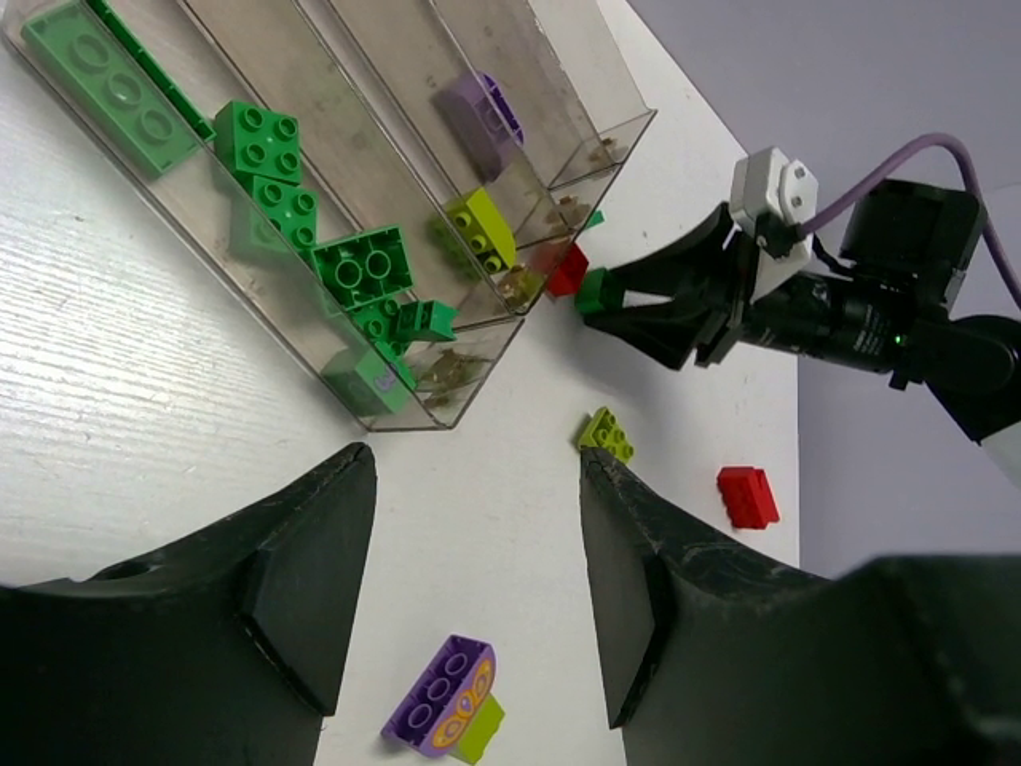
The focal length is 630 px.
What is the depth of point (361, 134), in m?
0.34
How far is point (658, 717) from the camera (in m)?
0.08
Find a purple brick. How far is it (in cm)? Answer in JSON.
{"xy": [458, 677], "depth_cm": 33.0}
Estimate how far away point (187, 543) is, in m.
0.09
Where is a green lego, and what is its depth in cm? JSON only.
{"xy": [257, 139], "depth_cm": 27.9}
